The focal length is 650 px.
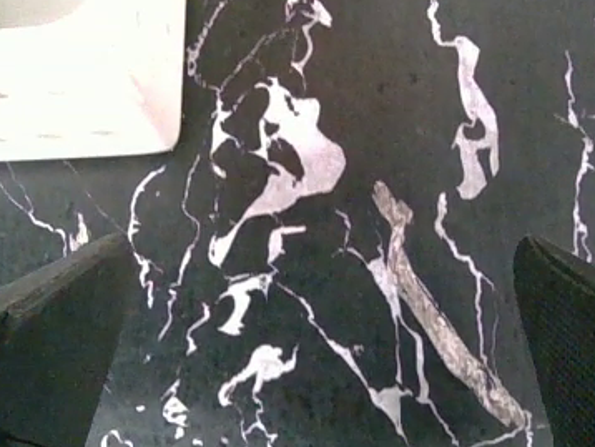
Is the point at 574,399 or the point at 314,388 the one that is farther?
the point at 314,388

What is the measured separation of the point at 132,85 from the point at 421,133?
90 mm

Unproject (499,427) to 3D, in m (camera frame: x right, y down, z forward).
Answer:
(0.053, 0.053, 0.172)

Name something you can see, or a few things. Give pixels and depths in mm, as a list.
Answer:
- basket (102, 92): 137 mm

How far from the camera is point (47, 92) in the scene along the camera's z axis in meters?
0.133

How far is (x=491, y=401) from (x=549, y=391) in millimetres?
47

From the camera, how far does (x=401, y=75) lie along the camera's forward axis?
196mm

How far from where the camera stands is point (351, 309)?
181 mm

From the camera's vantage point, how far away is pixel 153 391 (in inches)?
7.08

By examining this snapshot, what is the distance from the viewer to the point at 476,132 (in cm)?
19.0

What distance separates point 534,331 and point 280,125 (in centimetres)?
9.5

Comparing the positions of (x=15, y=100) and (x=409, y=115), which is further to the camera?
(x=409, y=115)

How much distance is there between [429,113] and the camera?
0.193 meters

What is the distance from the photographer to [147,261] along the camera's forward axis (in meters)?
0.188

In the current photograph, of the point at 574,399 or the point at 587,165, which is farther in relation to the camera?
the point at 587,165

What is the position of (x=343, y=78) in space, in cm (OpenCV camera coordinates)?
(1.4, -4.4, 19.7)

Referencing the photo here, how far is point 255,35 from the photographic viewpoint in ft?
0.663

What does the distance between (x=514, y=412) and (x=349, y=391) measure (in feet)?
0.143
